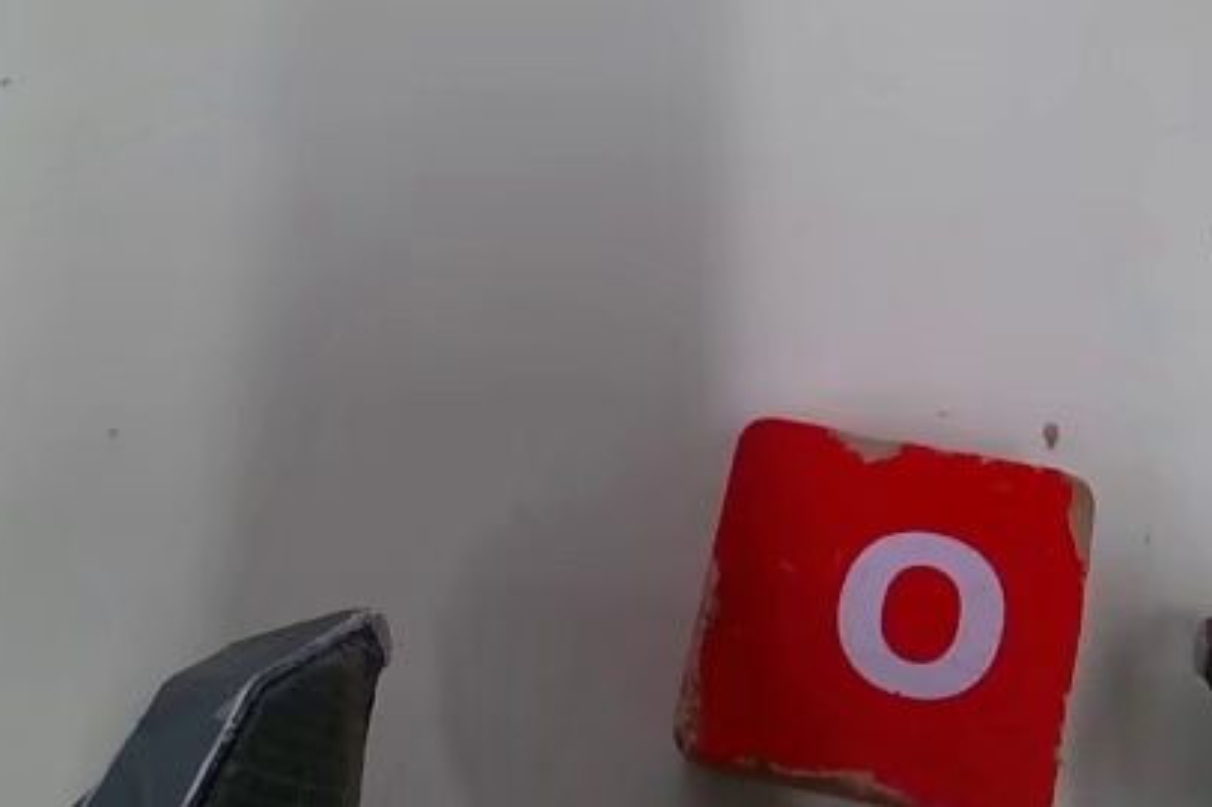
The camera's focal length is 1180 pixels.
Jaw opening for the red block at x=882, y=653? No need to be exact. 0.03 m
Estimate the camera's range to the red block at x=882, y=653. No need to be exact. 0.10 m
